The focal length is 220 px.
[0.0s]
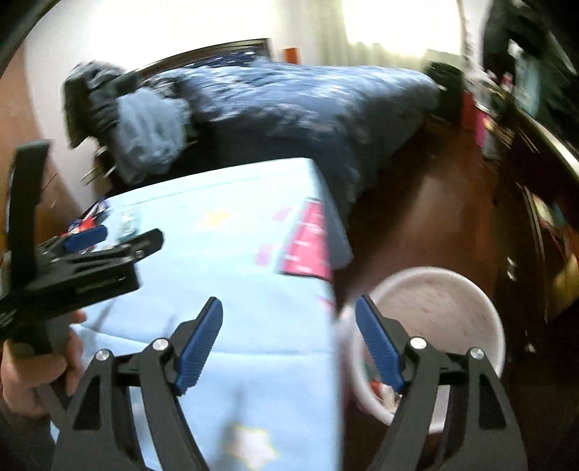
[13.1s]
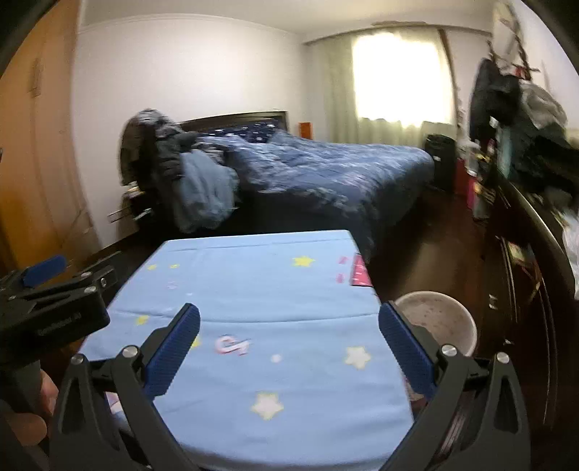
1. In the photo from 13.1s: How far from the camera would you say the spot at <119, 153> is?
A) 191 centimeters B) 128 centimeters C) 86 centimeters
C
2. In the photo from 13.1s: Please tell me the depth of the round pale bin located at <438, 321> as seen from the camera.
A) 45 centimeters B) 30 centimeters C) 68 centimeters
A
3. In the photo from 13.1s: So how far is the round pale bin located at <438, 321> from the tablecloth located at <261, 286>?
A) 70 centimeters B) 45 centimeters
B
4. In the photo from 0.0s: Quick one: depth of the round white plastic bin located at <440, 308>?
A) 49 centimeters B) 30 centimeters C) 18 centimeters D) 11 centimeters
B
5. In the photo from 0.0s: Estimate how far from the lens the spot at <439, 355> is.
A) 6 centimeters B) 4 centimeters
A
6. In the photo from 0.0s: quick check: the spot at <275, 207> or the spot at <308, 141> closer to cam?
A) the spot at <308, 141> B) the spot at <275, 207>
B
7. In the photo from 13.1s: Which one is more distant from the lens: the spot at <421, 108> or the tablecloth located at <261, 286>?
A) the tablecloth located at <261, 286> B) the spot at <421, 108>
B
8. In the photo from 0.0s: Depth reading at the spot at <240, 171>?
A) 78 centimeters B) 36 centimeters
B
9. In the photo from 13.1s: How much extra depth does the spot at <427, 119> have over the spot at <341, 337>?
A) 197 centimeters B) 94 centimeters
A
